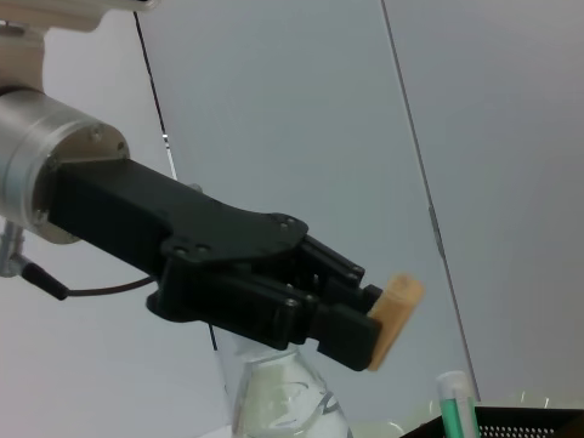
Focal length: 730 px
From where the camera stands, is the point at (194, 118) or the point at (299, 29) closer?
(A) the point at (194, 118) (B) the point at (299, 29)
B
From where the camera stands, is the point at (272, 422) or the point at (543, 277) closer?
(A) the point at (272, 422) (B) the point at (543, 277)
A
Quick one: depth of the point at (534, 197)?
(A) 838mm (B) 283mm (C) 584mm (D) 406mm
C
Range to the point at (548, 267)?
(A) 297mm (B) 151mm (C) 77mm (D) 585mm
D
